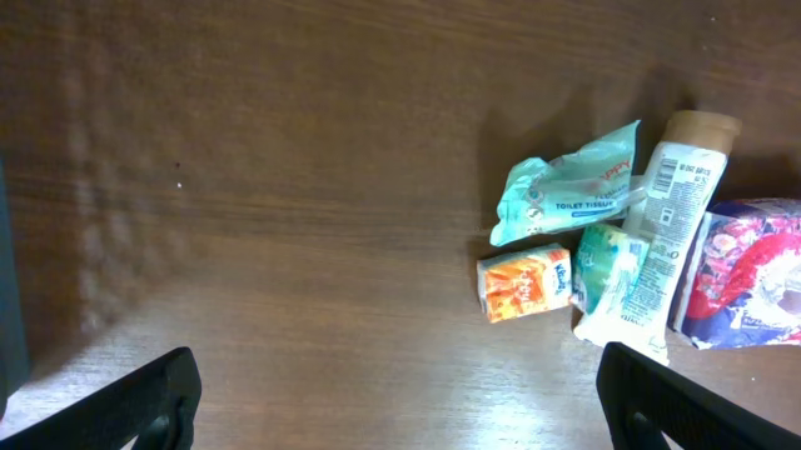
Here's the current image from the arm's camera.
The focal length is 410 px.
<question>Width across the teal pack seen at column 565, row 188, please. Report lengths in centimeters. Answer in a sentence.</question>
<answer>For the teal pack seen at column 565, row 188, the width is 5.7 centimeters.</answer>
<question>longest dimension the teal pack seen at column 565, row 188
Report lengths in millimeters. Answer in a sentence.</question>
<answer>The longest visible dimension of the teal pack seen at column 565, row 188 is 106 millimeters.</answer>
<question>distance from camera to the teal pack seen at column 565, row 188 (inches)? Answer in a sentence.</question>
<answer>From the viewpoint of this photo, the teal pack seen at column 565, row 188 is 12.2 inches away.</answer>
